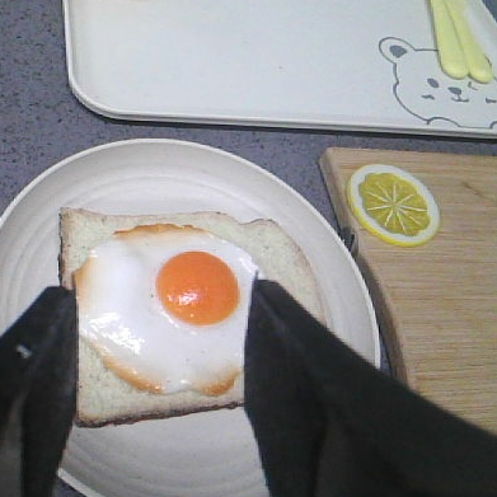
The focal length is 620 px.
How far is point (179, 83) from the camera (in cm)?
42.6
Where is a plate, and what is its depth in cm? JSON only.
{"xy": [188, 463], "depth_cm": 28.4}
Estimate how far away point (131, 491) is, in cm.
26.8
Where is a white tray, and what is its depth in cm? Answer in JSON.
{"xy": [287, 20], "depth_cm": 49.7}
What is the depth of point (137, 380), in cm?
28.0
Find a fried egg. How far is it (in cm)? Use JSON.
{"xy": [163, 289], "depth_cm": 30.5}
